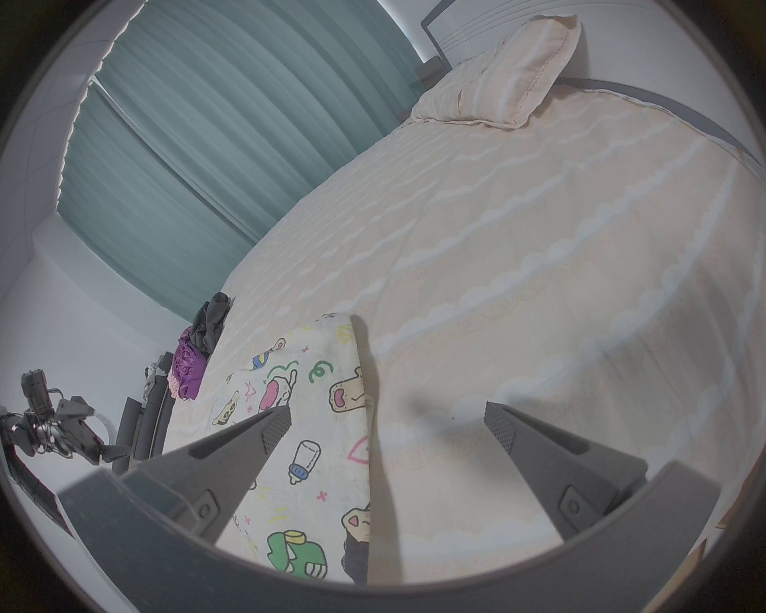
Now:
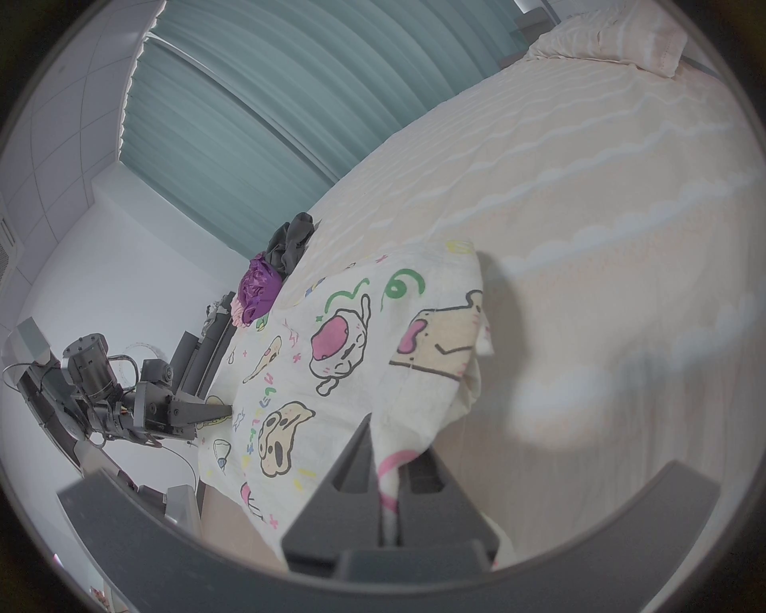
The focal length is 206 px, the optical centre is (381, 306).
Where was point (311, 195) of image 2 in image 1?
[235, 254]
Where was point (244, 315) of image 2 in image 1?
[180, 391]
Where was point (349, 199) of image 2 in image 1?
[253, 283]
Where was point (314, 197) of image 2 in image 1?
[237, 257]
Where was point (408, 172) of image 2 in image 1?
[282, 276]
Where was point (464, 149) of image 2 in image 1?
[309, 265]
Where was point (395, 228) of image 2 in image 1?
[260, 342]
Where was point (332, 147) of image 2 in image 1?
[251, 209]
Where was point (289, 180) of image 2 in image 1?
[214, 241]
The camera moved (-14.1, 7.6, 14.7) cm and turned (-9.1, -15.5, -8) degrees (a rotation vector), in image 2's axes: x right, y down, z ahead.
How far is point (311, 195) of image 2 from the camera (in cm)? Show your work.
Match in image 1: (235, 254)
Lens distortion: too large to triangulate
Depth: about 157.7 cm
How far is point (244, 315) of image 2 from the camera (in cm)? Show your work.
Match in image 1: (180, 391)
Lens distortion: too large to triangulate
Depth: about 52.2 cm
